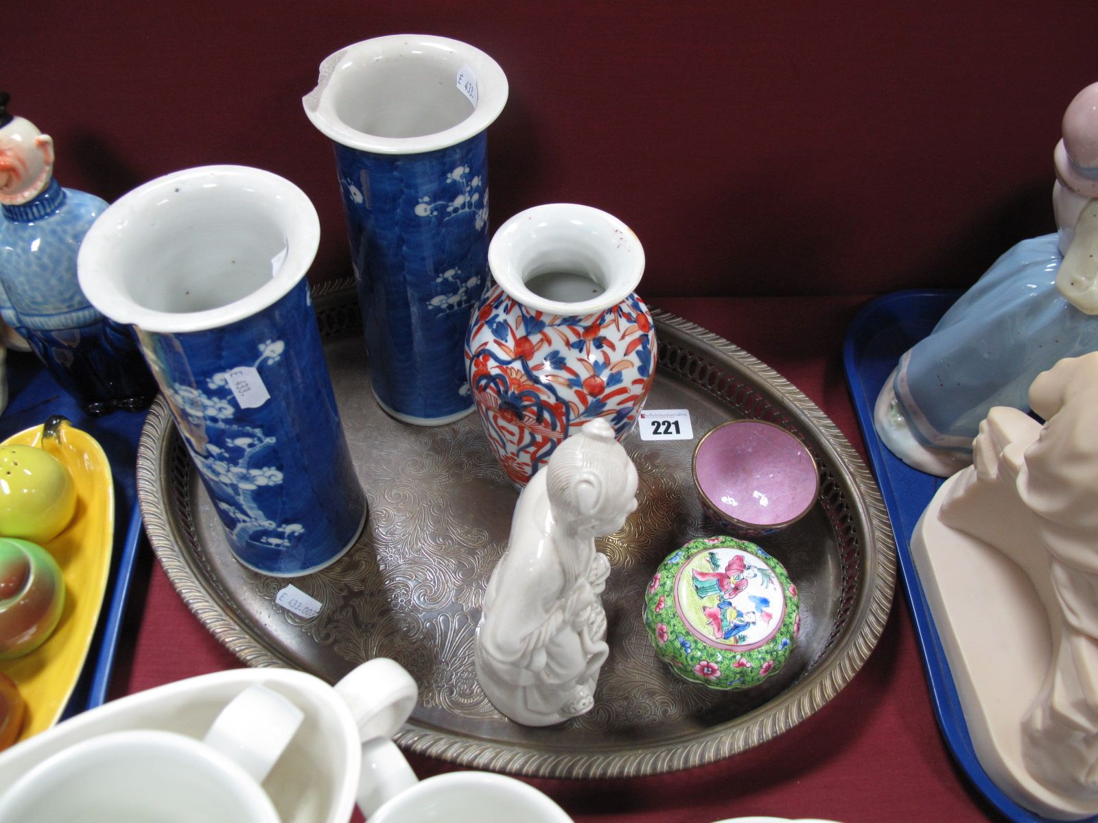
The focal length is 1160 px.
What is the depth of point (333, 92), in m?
0.698
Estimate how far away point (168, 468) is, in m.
0.769
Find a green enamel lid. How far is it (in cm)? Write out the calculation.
Pixel: (722, 612)
Edges: (657, 570), (788, 656)
Apparent size = √((788 − 657)² + (656 − 570)²) = 157 px
Actual size ≈ 9.2 cm
Depth = focal length × actual size / apparent size = 1160 × 9.2 / 157 = 68.0 cm
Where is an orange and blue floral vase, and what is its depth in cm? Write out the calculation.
Pixel: (558, 332)
Edges: (525, 484), (585, 208)
Apparent size = √((585 − 525)² + (484 − 208)²) = 282 px
Actual size ≈ 16.7 cm
Depth = focal length × actual size / apparent size = 1160 × 16.7 / 282 = 68.7 cm
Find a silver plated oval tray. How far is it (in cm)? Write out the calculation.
Pixel: (466, 542)
Edges: (154, 548), (889, 586)
Apparent size = √((889 − 154)² + (586 − 548)²) = 736 px
Actual size ≈ 47.4 cm
Depth = focal length × actual size / apparent size = 1160 × 47.4 / 736 = 74.7 cm
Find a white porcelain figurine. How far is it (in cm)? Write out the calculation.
Pixel: (556, 584)
Edges: (521, 722), (598, 420)
Apparent size = √((598 − 521)² + (722 − 420)²) = 312 px
Actual size ≈ 15.7 cm
Depth = focal length × actual size / apparent size = 1160 × 15.7 / 312 = 58.4 cm
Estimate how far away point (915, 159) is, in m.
0.840
